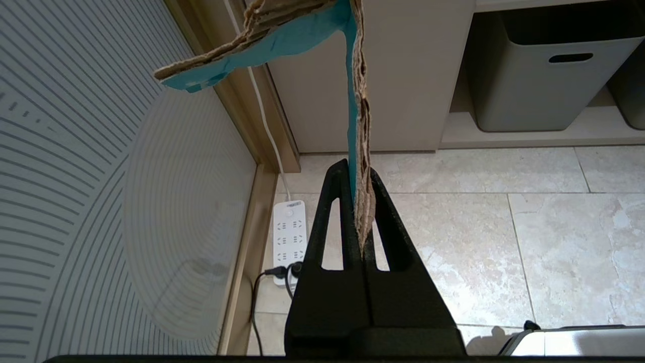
Please report the distance between the lens and the white power strip at (289,234).
about 83.9 cm
Can you tell how far the spot at pixel (101,161) is from the camera?
about 38.3 cm
Tell me: the spot at pixel (119,301) or the pale floor tiles at (504,237), which is nearer the camera?
the spot at pixel (119,301)
Camera-wise, the spot at pixel (117,240) or the spot at pixel (529,252), which is closer?
the spot at pixel (117,240)
The pale floor tiles at (504,237) from the white power strip at (289,234), distance?
about 52.6 cm
Find the depth of the spot at pixel (479,224).
about 81.2 cm
